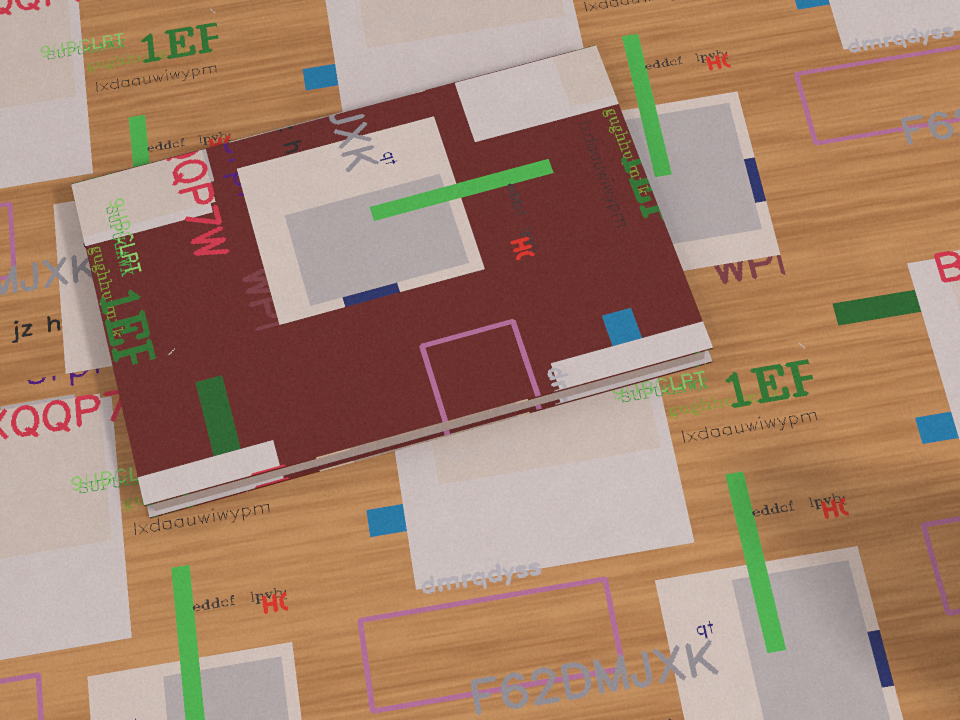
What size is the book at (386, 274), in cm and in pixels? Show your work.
Physical span ≈ 17.6 cm
Opposite edges: (109, 351), (655, 200)
Apparent span = √((655 - 109)² + (351 - 200)²) = 566 px
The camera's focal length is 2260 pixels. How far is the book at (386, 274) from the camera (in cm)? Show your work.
Distance = focal length × physical span / apparent span = 2260 × 17.6 / 566 = 70.3 cm
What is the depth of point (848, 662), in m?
0.639
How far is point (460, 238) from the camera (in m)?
0.707
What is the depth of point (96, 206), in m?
0.722
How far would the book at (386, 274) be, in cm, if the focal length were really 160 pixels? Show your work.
Distance = focal length × physical span / apparent span = 160 × 17.6 / 566 = 5.0 cm
